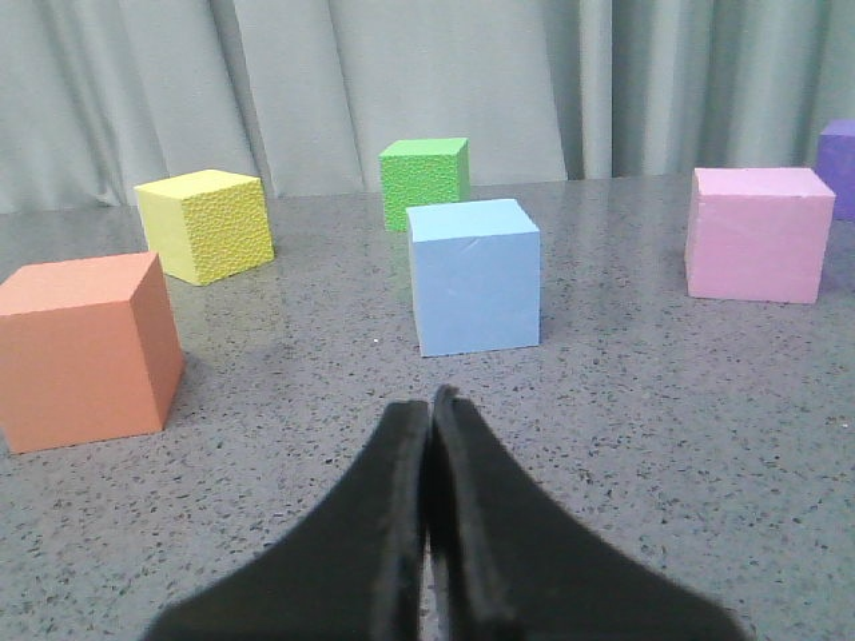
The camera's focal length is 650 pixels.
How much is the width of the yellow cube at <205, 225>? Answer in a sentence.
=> The yellow cube at <205, 225> measures 8.3 cm across.
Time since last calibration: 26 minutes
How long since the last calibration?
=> 26 minutes
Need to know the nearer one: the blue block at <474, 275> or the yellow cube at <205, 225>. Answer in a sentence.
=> Depth-wise, of the blue block at <474, 275> and the yellow cube at <205, 225>, the nearer is the blue block.
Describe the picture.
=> Several coloured cubes sit on a speckled grey surface in front of a pale curtain, with a dark gripper at the bottom.
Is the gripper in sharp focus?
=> No, the gripper looks blurry, especially nearest the camera.
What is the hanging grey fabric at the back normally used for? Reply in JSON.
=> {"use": "covering a window or screening off an area"}
